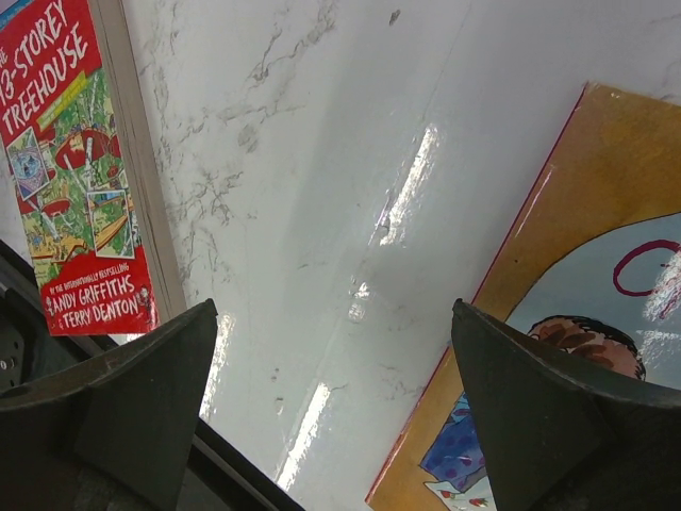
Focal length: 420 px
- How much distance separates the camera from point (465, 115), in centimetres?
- Around 15.4 cm.
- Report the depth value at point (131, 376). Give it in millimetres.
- Around 88 mm.
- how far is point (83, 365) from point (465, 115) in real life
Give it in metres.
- Around 0.143 m.
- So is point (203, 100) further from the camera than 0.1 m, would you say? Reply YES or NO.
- YES.
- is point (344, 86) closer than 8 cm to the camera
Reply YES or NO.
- NO.
